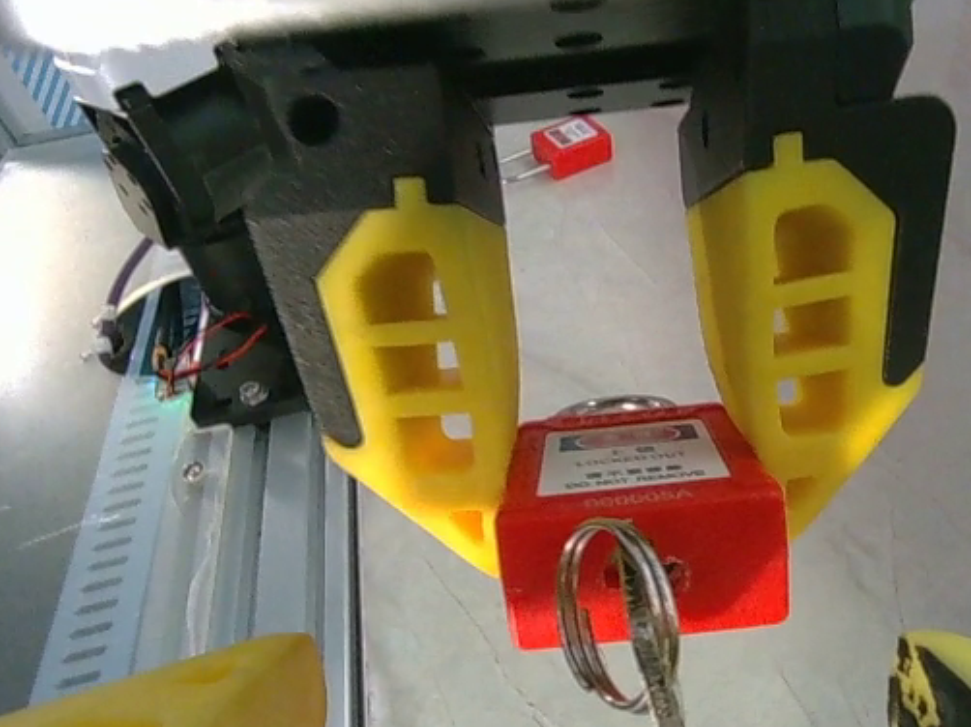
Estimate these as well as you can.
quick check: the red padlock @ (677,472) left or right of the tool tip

right

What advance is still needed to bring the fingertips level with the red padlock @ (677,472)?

2.3 cm

